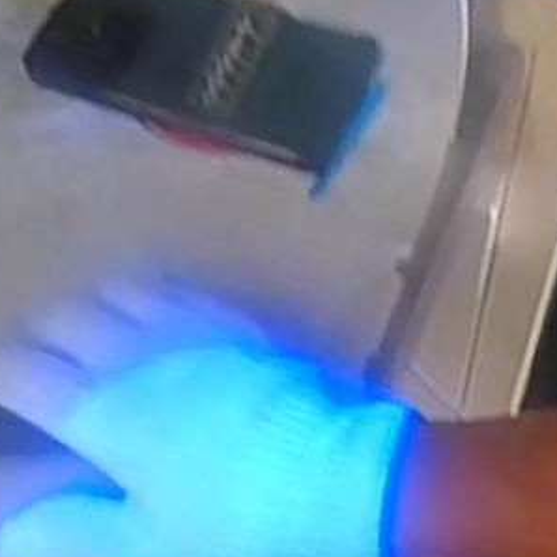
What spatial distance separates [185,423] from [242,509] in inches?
1.46

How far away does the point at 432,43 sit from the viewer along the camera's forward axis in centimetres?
59.4

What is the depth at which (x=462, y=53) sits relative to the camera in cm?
59.6

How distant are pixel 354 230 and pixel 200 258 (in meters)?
0.073

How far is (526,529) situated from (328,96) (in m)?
0.246

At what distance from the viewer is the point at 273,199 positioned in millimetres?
571

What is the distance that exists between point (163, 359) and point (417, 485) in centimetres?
10.4

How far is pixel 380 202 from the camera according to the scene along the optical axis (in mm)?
584

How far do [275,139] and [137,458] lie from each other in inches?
7.61

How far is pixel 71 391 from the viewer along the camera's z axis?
45.8cm

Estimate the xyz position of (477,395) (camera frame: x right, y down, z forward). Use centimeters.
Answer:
(13.4, 7.8, 81.7)

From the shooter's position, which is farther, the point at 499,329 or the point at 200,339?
the point at 499,329

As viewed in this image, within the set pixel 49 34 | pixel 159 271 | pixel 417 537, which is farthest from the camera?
pixel 49 34

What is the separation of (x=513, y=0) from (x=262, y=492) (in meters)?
0.307

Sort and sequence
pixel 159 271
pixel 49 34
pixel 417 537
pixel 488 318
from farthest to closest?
pixel 488 318
pixel 49 34
pixel 159 271
pixel 417 537

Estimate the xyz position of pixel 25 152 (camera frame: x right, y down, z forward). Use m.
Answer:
(-0.122, -0.061, 0.589)

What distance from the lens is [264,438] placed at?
1.462 ft

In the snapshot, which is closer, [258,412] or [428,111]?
[258,412]

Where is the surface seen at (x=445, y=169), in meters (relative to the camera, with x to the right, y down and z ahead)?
(0.083, -0.054, 0.602)

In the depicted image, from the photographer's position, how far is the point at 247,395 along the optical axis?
1.480 feet

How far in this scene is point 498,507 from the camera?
433 mm

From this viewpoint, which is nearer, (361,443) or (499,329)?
(361,443)

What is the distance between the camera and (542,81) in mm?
654
